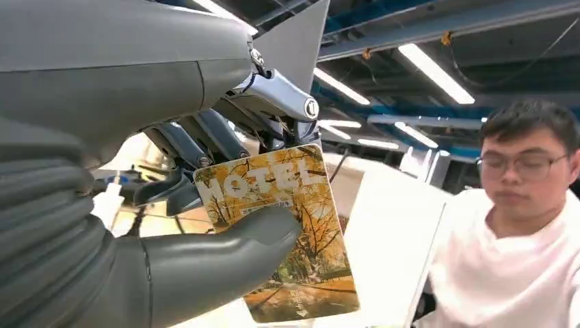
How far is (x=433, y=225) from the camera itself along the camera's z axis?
0.48 meters

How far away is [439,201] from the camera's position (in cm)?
47.6
